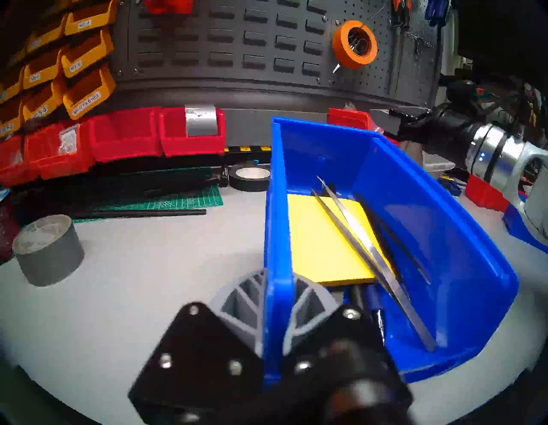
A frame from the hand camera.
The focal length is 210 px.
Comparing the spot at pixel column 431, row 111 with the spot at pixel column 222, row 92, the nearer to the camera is the spot at pixel column 431, row 111.
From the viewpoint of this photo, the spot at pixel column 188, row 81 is 40.9 centimeters away.
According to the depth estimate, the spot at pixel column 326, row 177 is 22.0 centimeters from the camera.
